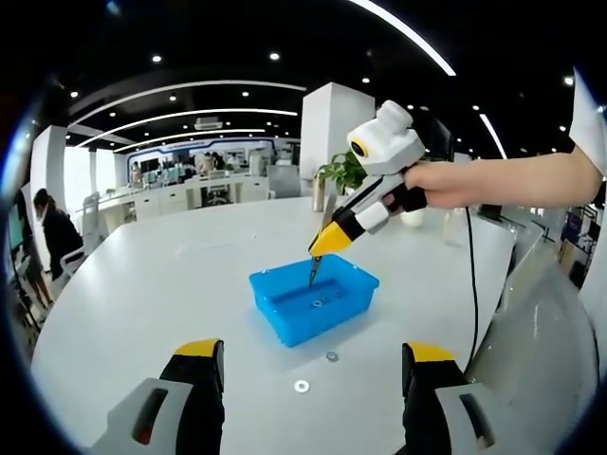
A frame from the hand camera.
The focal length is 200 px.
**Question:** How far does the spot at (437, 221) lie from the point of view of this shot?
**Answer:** About 36.1 inches.

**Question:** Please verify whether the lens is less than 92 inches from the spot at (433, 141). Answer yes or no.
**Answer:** Yes.

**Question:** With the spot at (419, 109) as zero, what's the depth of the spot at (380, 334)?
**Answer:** About -104.7 inches.

